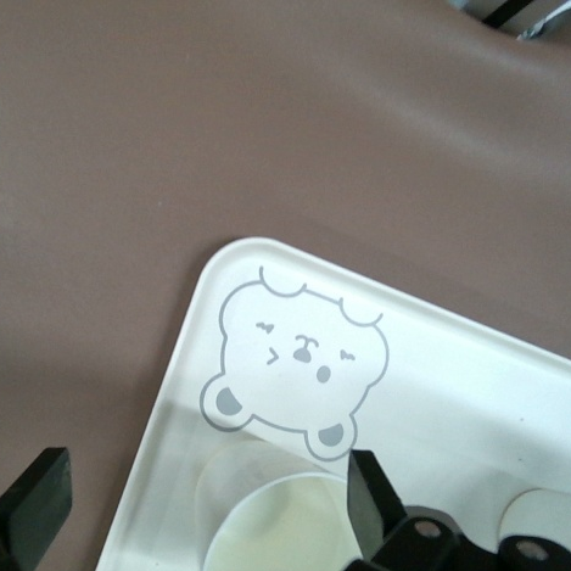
does the cup at [272, 518] fall within 6 inches of gripper tips
Answer: Yes.
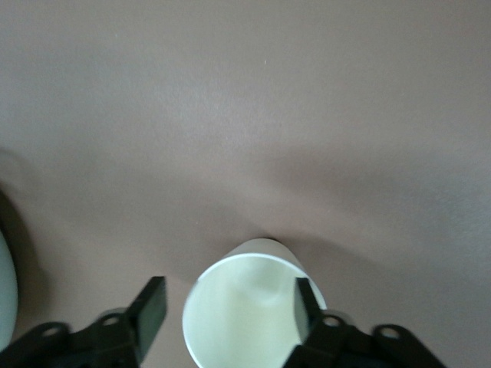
does the cup at [234, 339] fall within 1 inch of gripper tips
Answer: No.
